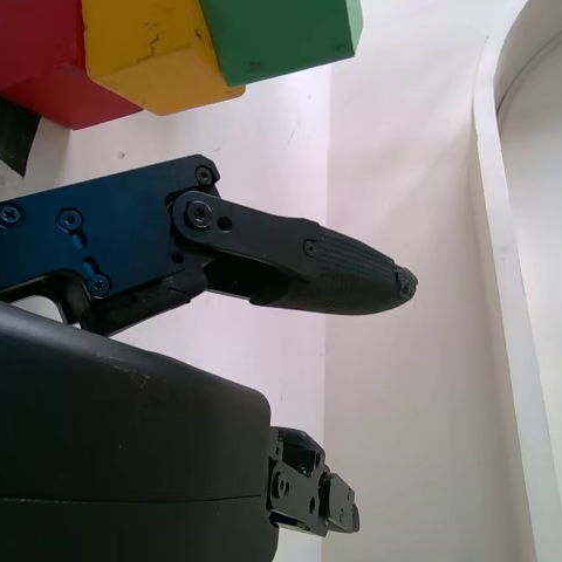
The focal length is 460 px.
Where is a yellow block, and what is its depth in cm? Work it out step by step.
Location: (150, 53)
Edge pixels: (86, 57), (216, 57)
Apparent span = 216 − 86 = 130 px
Physical span ≈ 4.9 cm
Depth = focal length × physical span ÷ apparent span = 460 × 4.9 ÷ 130 = 17.3 cm
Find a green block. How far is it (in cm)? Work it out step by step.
Location: (265, 40)
Edge pixels: (214, 43), (357, 43)
Apparent span = 357 − 214 = 143 px
Physical span ≈ 5.1 cm
Depth = focal length × physical span ÷ apparent span = 460 × 5.1 ÷ 143 = 16.4 cm
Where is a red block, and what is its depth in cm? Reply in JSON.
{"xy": [36, 35], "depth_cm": 17.6}
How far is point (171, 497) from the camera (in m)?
0.07
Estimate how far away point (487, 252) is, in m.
0.60
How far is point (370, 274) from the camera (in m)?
0.11
